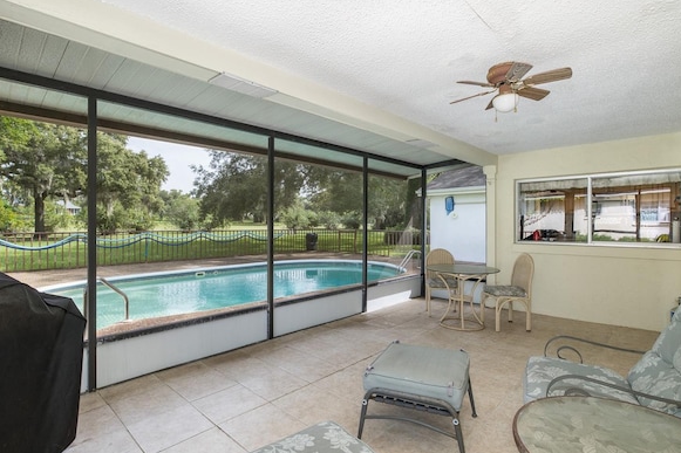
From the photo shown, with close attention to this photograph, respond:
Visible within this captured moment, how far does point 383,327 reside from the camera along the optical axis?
471 cm

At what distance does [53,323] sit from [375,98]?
3.02m

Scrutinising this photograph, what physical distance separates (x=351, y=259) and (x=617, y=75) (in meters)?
4.68

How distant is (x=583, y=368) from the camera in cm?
233

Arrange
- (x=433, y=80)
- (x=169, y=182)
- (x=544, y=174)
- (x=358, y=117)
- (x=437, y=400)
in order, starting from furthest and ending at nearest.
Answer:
1. (x=544, y=174)
2. (x=169, y=182)
3. (x=358, y=117)
4. (x=433, y=80)
5. (x=437, y=400)

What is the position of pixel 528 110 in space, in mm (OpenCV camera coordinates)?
(2009, -1243, 3516)

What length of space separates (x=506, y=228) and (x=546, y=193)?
2.74 ft

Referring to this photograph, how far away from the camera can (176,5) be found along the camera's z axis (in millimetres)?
1792

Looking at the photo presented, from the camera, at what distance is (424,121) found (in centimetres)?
392

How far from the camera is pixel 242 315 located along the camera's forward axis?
12.7 ft

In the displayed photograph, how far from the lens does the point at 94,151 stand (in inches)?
111

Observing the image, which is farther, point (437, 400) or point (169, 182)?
point (169, 182)

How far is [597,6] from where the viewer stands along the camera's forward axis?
1816mm

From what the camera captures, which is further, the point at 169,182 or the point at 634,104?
the point at 169,182

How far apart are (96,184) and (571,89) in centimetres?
434

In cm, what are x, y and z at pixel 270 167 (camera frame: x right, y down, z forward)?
(-90, -75, 418)

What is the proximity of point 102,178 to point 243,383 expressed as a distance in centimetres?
252

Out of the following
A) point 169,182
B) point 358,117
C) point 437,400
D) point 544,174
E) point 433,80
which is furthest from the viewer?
point 544,174

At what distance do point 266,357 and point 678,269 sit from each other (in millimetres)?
5385

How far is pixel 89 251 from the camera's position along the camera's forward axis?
2.84 m

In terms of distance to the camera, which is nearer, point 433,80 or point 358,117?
point 433,80

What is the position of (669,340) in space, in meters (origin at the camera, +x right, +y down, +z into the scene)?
(2.15, 0.74, 2.16)

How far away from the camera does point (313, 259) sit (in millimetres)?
7005
